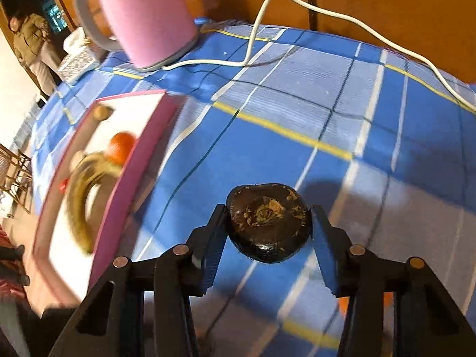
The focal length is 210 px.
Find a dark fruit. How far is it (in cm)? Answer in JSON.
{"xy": [269, 227], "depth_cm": 10.1}
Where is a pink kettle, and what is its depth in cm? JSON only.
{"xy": [144, 8], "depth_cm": 22.5}
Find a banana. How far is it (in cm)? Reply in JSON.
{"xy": [95, 165], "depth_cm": 17.8}
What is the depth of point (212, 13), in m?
0.392
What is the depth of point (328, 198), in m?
0.172
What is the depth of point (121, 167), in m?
0.193
